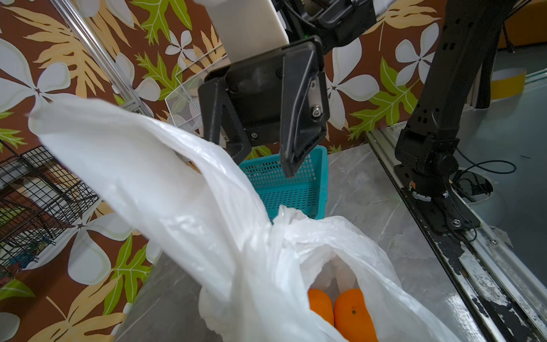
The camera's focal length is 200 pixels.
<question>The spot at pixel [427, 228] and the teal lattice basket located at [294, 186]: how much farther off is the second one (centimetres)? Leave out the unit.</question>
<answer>23.9</answer>
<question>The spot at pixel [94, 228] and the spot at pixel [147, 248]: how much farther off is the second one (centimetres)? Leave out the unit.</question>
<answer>12.4</answer>
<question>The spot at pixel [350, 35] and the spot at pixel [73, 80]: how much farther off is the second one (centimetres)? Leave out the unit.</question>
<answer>32.6</answer>
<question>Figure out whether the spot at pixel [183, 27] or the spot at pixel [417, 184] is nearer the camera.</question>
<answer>spot at pixel [417, 184]</answer>
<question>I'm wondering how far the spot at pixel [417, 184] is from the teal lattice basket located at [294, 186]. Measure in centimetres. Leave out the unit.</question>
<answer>31.4</answer>
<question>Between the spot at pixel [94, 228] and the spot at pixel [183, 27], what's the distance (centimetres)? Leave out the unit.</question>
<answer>57.0</answer>
